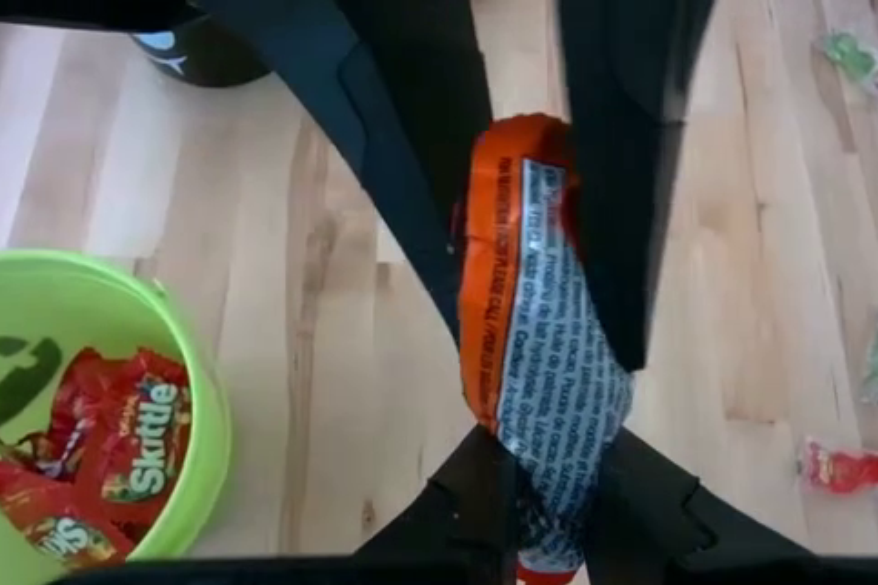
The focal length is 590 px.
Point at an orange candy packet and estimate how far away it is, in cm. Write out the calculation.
Location: (533, 346)
Opposite edges: (484, 132), (581, 517)
Size in pixels = sqrt((581 - 484)**2 + (517 - 132)**2) = 397 px
Physical size ~ 5.8 cm
Distance from the camera = focal length * physical size / size in pixels = 590 * 5.8 / 397 = 8.6 cm
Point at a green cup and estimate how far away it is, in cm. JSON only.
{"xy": [33, 289], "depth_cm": 25.1}
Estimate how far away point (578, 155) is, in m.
0.073
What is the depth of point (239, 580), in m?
0.035
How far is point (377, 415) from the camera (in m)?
0.342
